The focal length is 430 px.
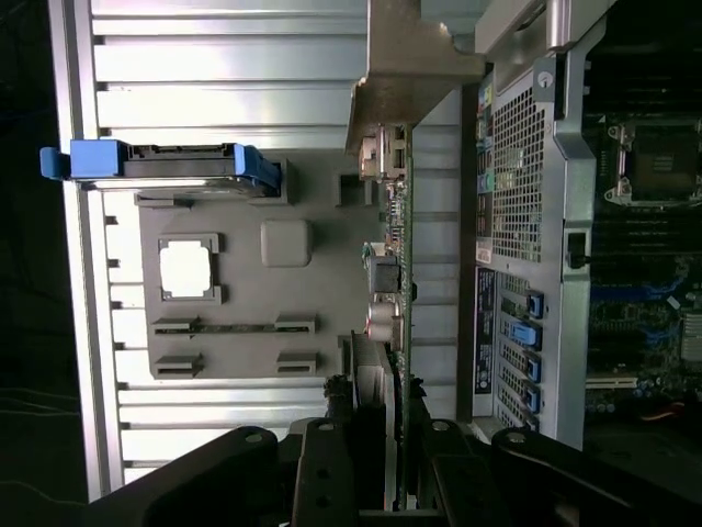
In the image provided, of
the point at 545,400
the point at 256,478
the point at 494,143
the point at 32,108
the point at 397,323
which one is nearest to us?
the point at 256,478

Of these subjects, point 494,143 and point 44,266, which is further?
point 44,266

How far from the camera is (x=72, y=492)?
4.468ft

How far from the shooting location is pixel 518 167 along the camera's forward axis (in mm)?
298

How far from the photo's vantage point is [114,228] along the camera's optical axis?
15.86 inches

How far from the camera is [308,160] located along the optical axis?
1.288 ft

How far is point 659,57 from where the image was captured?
1.214ft

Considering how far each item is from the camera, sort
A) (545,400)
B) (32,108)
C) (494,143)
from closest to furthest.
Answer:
1. (545,400)
2. (494,143)
3. (32,108)

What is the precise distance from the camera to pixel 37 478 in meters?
1.361

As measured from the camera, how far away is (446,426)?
0.114m

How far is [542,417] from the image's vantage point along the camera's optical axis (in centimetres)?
26.6

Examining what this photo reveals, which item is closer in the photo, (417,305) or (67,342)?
(417,305)

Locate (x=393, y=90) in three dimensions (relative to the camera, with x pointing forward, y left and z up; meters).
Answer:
(0.099, -0.010, 0.041)

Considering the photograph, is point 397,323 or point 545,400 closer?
point 397,323

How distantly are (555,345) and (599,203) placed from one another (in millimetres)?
199

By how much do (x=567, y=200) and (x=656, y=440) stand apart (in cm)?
27.2

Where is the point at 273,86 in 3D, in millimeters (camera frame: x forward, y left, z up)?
(390, 69, 166)

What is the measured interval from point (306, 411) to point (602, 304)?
0.297 meters

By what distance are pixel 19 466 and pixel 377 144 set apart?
175.5 cm

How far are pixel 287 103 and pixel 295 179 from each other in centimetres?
6.9

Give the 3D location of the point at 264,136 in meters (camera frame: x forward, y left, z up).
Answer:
(0.395, 0.078, 0.121)

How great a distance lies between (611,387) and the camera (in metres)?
0.391

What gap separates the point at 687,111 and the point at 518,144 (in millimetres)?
201
